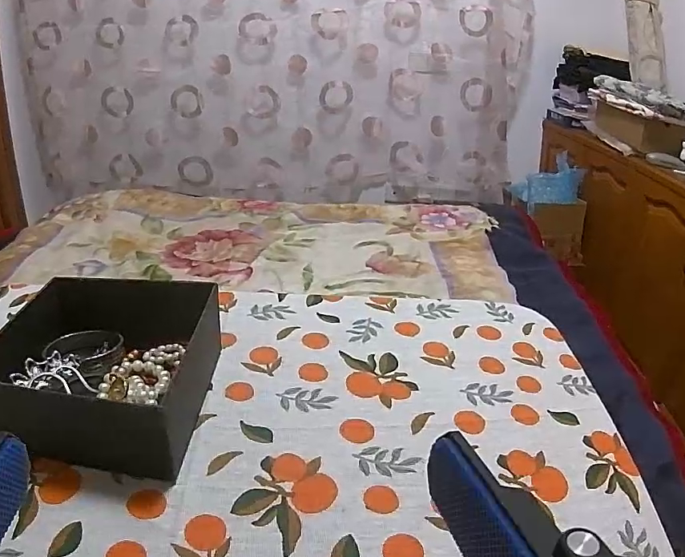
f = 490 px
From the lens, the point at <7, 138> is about 1814 mm away.
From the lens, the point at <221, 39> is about 1892 mm away.
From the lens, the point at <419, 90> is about 2030 mm away.
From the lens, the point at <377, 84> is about 2021 mm away.
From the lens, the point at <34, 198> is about 2058 mm away.
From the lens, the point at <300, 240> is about 1283 mm away.
